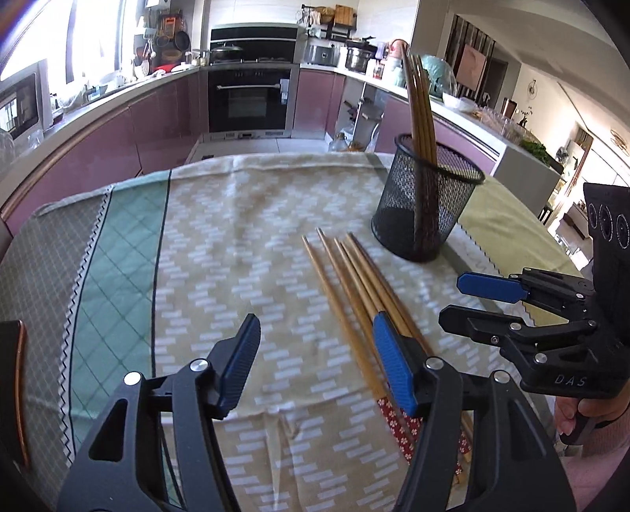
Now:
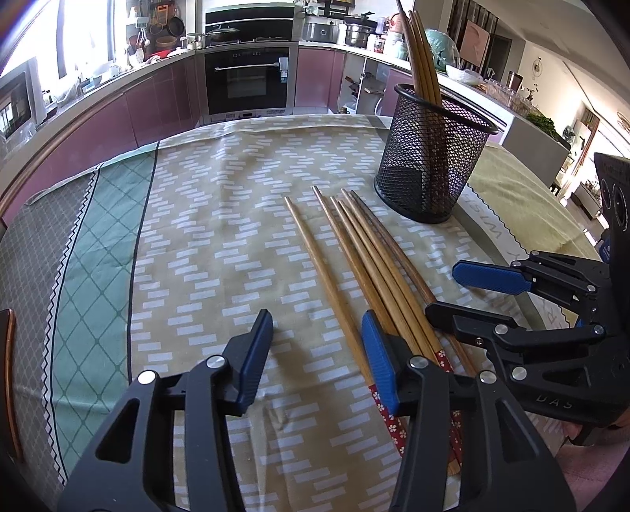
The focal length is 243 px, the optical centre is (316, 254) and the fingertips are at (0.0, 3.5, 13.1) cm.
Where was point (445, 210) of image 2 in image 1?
[435, 248]
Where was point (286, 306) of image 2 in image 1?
[296, 336]
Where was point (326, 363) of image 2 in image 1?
[329, 384]
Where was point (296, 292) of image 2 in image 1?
[304, 324]
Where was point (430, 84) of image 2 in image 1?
[427, 139]
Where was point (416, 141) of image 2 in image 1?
[411, 184]
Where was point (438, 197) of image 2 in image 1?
[428, 238]
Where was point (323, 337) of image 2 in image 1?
[327, 363]
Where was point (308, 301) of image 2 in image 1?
[314, 333]
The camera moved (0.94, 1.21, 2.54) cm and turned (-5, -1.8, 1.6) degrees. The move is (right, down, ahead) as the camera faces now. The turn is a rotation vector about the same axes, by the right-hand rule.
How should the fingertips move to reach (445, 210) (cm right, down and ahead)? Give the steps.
In image 1: (435, 248)
Lens distortion: too large to triangulate
Depth ≈ 18.5 cm
Right of the camera ≈ 11.1 cm
Down from the camera ≈ -3.8 cm
From the fingertips = (right, down, depth) − fingertips = (11.1, -3.8, 18.5) − (0.0, 3.5, 13.1) = (11.1, -7.3, 5.4) cm
Would the fingertips close on that exact spot? no
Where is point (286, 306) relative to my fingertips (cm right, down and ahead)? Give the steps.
In image 1: (296, 336)
Lens distortion: small
Corrected for the turn = (296, 336) rotated by (5, 1.8, -1.6) degrees = (306, 313)
Parallax in x = 306 − 286 = 20 px
Pixels from centre = 306 − 316 = -10 px
Depth = (focal length × move right − pixels from centre × move ahead) / parallax = (243 × 0.94 − (-10) × 2.54) / 20 = (228.42 − (-25.4)) / 20 = 253.82 / 20 = 12.7 cm
Right of the camera = (x − centre x) × depth / focal length = (286 − 316) × 12.7 / 243 = -1.6 cm
Down from the camera = (y − centre y) × depth / focal length = (306 − 254) × 12.7 / 243 = 2.7 cm
From the fingertips = (right, down, depth) − fingertips = (-1.6, 2.7, 12.7) − (0.0, 3.5, 13.1) = (-1.6, -0.8, -0.4) cm
Would the fingertips close on that exact spot? yes
